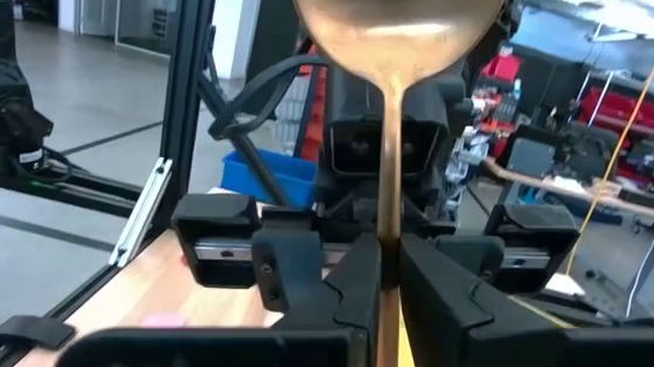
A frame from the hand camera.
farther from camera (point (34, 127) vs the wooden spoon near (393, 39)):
Point (34, 127).
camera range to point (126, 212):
583 mm.
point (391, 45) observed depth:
106 mm.
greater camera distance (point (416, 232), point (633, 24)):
Point (633, 24).
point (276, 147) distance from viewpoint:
2965 mm.
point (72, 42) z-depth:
5413 mm.
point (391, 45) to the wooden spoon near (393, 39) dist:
2 mm.
